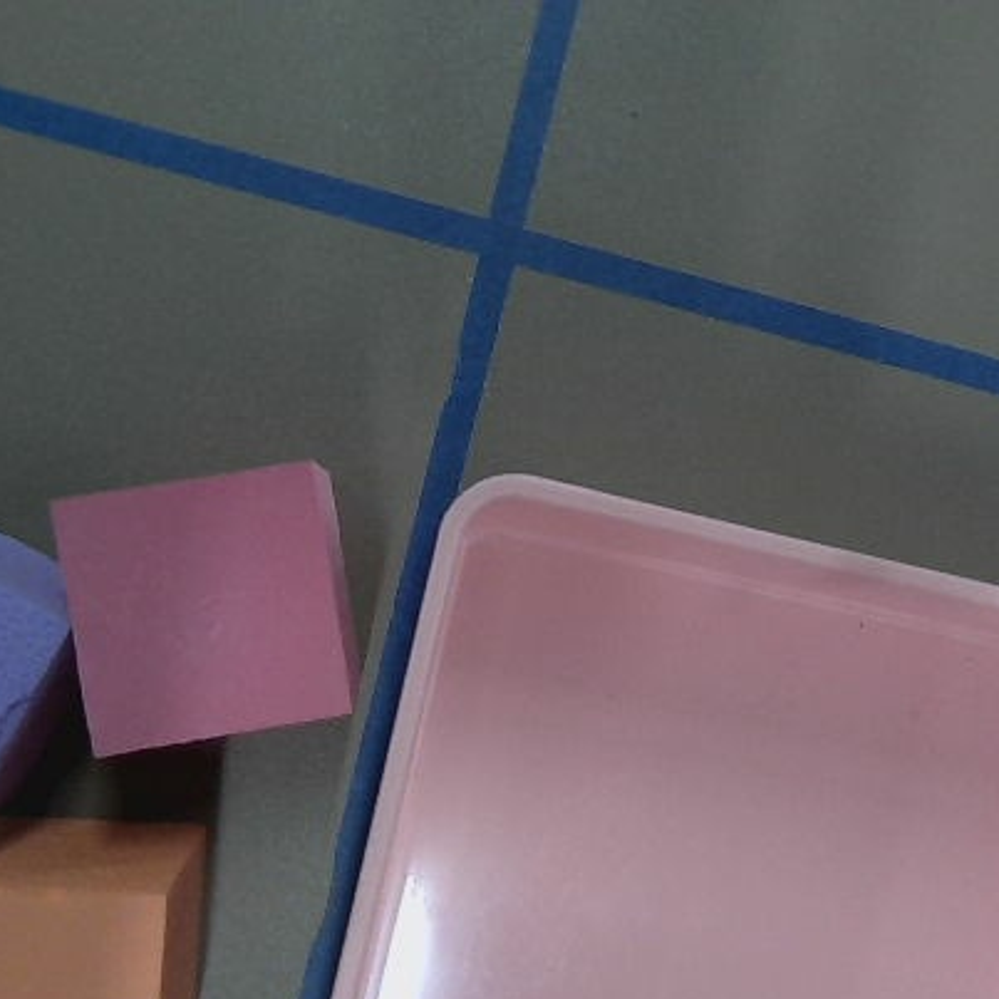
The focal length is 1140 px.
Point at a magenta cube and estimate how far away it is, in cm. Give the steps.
Location: (209, 593)
Opposite edges: (75, 628), (344, 585)
Size in the image = √((344 − 75)² + (628 − 585)²) = 272 px
True size ≈ 5.9 cm
Distance = focal length × true size ÷ size in the image = 1140 × 5.9 ÷ 272 = 24.7 cm
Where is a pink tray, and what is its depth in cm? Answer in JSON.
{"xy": [796, 866], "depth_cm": 33.5}
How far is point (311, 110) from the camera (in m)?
0.307
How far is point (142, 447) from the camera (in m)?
0.309
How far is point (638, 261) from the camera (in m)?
0.319
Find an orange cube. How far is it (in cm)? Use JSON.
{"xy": [48, 930], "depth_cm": 25.8}
